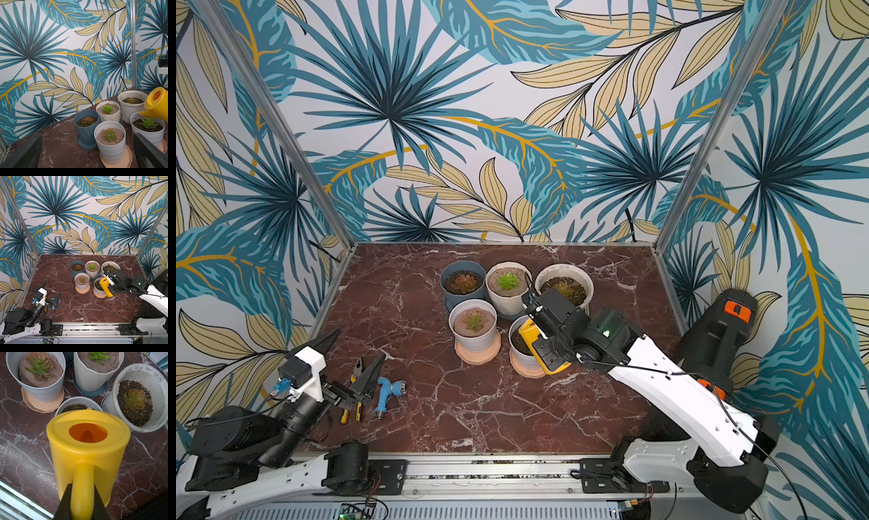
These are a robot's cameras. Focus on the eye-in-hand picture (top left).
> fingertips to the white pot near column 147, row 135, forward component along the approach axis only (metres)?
0.178 m forward.
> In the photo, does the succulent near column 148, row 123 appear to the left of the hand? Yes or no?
No
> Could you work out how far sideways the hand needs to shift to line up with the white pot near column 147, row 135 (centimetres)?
Estimate: 23.4 cm right.
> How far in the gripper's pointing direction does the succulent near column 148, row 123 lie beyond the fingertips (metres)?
Close to 0.227 m.
